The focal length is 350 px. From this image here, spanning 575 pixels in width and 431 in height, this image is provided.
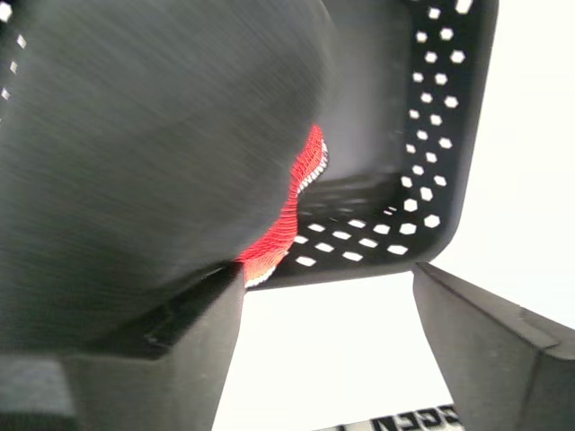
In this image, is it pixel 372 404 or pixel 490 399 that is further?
pixel 372 404

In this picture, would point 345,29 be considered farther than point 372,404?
No

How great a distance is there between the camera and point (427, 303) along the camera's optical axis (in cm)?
9.4

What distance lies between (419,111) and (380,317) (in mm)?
145

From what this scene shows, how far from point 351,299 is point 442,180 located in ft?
0.36

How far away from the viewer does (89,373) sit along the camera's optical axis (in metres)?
0.04

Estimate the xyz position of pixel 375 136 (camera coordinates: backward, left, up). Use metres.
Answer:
(-0.194, -0.049, 0.043)

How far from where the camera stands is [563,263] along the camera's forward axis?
0.26 metres

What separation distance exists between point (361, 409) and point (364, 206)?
181 mm

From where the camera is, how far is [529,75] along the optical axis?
0.652 ft

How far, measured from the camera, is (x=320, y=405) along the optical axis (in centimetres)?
27.4

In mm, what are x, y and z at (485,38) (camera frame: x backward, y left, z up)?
(-127, -72, 64)

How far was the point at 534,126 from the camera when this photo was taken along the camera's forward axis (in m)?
0.21

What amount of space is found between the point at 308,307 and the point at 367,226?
2.91 inches

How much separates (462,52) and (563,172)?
5.88 inches

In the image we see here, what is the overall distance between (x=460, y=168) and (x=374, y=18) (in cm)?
8.4

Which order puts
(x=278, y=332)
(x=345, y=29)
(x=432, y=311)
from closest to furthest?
(x=432, y=311) → (x=345, y=29) → (x=278, y=332)

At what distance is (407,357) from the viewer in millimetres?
271

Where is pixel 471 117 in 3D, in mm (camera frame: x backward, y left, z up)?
(-141, -74, 39)

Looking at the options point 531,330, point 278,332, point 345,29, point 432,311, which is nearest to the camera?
point 531,330

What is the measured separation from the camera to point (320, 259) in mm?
174

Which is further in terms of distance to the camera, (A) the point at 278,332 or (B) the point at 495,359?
(A) the point at 278,332

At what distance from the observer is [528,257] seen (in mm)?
254
